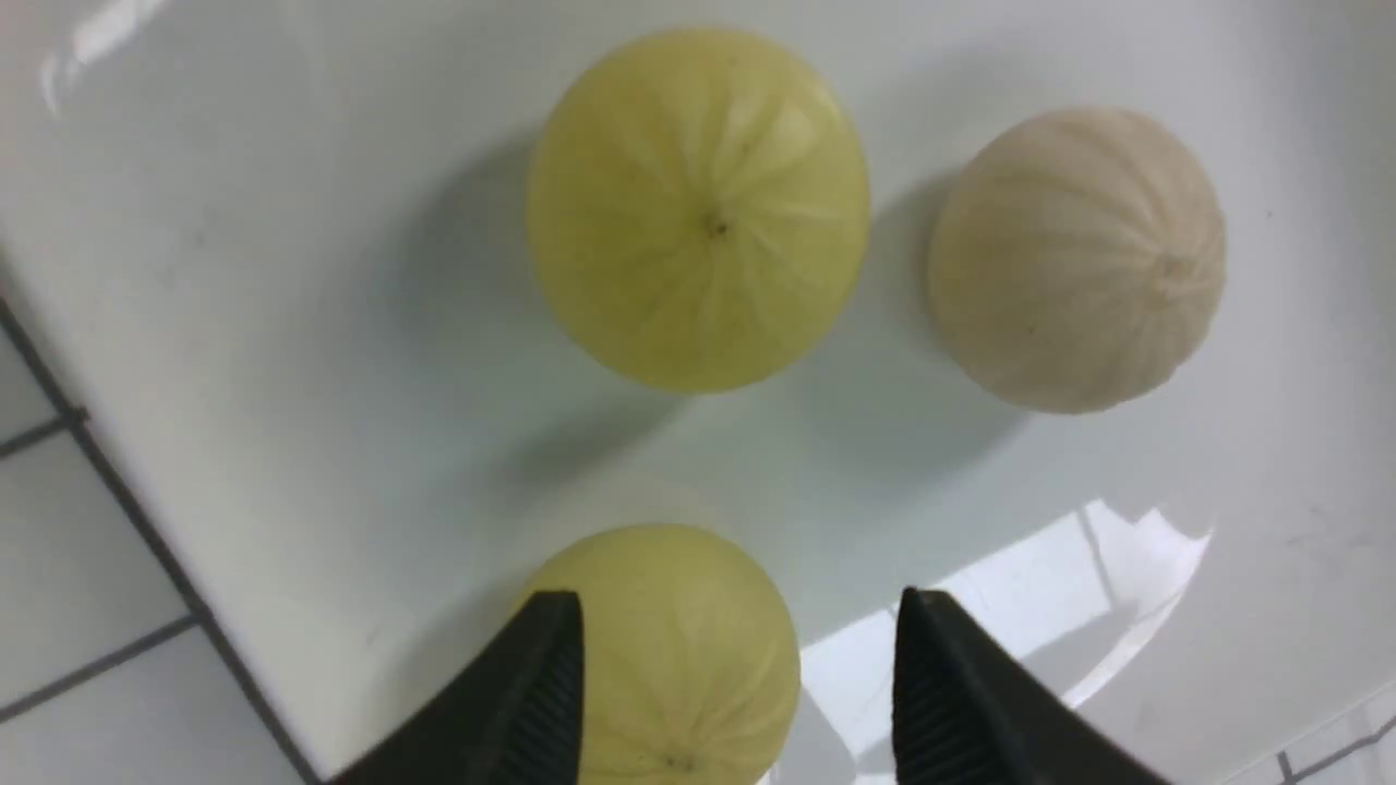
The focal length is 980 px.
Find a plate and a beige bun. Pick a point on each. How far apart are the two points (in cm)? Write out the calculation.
Plate: pixel (273, 273), depth ≈ 16.1 cm
Beige bun: pixel (1074, 255), depth ≈ 15.2 cm
Offset across the image ≈ 12.7 cm
Depth offset = 16.1 - 15.2 = 0.9 cm
Straight-line distance = √(offset across the image² + depth offset²) = √(12.7² + 0.9²) = 12.7 cm
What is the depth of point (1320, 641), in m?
0.223
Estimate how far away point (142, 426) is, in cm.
15.8
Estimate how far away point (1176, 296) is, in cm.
15.6
